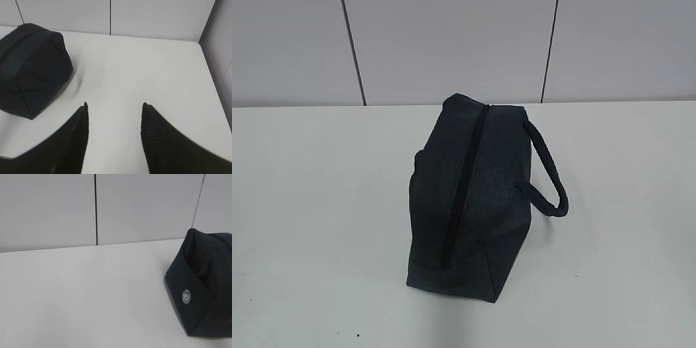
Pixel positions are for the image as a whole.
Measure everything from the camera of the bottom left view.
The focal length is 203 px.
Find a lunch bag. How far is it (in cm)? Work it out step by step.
Pixel: (206, 286)
Endpoints: (203, 233), (203, 337)
Apparent span = 337 - 233 = 104 px
Physical span ≈ 23.9 cm
Distance from the camera = focal length · physical span / apparent span = 203 · 23.9 / 104 = 46.7 cm
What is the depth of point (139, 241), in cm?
81.5
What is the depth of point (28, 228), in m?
0.720
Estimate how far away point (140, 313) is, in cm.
52.8
